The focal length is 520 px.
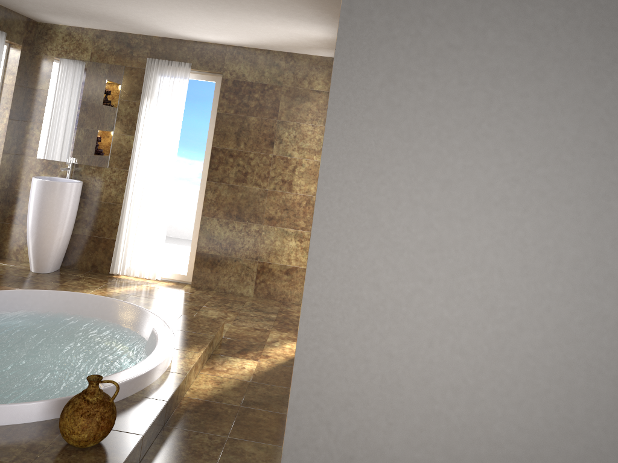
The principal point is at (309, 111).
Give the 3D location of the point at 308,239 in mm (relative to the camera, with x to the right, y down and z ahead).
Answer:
(-3, 1275, 5213)

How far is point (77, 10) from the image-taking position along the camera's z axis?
4767 mm

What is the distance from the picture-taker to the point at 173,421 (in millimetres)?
2731

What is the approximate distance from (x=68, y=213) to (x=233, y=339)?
221 cm

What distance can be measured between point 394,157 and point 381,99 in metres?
0.16

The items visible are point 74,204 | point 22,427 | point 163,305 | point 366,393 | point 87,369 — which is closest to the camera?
point 366,393

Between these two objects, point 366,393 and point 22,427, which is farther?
point 22,427

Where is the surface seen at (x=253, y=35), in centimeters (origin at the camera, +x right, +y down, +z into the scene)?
(-52, -71, 482)

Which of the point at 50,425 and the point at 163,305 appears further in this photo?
the point at 163,305

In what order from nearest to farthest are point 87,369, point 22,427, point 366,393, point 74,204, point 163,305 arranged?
point 366,393 < point 22,427 < point 87,369 < point 163,305 < point 74,204

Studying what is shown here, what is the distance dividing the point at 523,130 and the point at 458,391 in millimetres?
724

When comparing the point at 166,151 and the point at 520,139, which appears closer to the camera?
the point at 520,139

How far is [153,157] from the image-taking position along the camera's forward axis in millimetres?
5379

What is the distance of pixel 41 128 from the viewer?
18.0 ft

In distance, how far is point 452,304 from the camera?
1.41 m

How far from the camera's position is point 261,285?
5.20 m

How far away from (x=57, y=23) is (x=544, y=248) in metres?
5.46

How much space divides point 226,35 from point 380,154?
375cm

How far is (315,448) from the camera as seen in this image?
1.40 metres

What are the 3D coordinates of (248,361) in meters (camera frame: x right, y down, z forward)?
(-0.42, 1.74, 3.63)

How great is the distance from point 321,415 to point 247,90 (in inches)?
164

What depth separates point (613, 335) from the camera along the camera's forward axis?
138 centimetres

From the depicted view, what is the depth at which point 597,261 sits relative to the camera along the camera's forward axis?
1.40m
